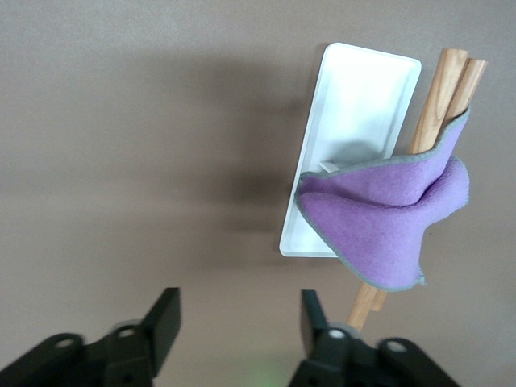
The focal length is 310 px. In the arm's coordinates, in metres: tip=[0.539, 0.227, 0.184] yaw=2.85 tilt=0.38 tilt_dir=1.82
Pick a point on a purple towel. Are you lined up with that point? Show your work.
Purple towel: at (372, 210)
Where the gripper would land: (214, 186)
Gap right in the image: about 0.115 m
Gap up in the image: about 0.014 m (as if seen from straight overhead; perspective puts the point's pixel below the landing spot)
Image right, in the arm's axes = (cos(yaw), sin(yaw)) = (cos(2.85), sin(2.85)) = (-0.958, 0.287)
Image up, in the arm's axes = (-sin(yaw), cos(yaw)) = (-0.287, -0.958)
Move = gap right * image right + gap up * image up = 0.115 * (-0.958, 0.287) + 0.014 * (-0.287, -0.958) = (-0.114, 0.020) m
Goal = tip + move = (0.539, 0.227) + (-0.114, 0.020) = (0.425, 0.247) m
Distance to move = sqrt((-0.114)^2 + 0.020^2) = 0.116 m
Lined up (within 0.02 m)? 0.116 >= 0.02, so no
